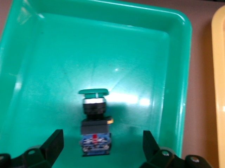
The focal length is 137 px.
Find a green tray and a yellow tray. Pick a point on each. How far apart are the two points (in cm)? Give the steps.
Green tray: at (158, 70), depth: about 20.1 cm
Yellow tray: at (218, 70), depth: about 17.5 cm
Difference in the image plane: about 7.0 cm
Depth difference = 20.1 - 17.5 = 2.6 cm
Distance = sqrt(difference in the image plane^2 + depth difference^2) = sqrt(7.0^2 + 2.6^2) = 7.5 cm
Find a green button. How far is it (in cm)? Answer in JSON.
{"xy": [93, 122], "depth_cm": 15.8}
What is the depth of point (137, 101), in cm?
19.4
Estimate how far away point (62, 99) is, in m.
0.192
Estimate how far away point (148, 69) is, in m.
0.201
